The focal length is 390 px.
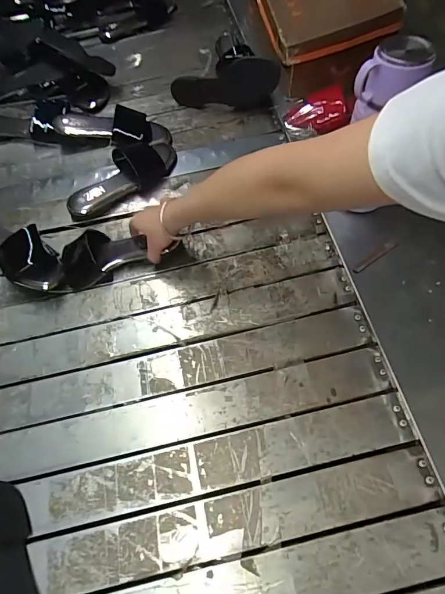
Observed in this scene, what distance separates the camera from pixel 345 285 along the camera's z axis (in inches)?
23.52

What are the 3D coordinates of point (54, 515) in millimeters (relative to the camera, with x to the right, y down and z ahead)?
(-200, 260, 470)

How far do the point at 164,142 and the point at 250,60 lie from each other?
21.9 centimetres

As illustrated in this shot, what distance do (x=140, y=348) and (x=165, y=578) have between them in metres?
0.281

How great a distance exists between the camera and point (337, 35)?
66.0 centimetres

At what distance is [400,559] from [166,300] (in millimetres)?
436

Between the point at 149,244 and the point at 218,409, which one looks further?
the point at 149,244

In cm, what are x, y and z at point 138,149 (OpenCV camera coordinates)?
(-15.7, -27.5, 73.8)

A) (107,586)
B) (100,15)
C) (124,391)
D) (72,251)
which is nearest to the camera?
(107,586)

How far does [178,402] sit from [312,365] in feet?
0.620

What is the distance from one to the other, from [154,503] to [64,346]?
10.24 inches

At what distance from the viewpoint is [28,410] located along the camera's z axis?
0.539m

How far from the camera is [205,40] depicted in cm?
95.2

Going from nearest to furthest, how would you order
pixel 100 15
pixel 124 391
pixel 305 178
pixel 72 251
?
pixel 305 178
pixel 124 391
pixel 72 251
pixel 100 15

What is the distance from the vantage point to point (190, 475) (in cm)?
48.2

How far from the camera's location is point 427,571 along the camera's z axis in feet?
1.369

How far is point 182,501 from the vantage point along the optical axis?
468 mm

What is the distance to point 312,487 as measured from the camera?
1.528 ft

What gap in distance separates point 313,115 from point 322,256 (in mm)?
275

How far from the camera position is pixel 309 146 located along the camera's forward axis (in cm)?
31.9

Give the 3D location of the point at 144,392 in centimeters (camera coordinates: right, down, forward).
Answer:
(-10.6, 13.1, 54.0)

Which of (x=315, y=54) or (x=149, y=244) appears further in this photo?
(x=315, y=54)

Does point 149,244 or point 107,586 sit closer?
point 107,586
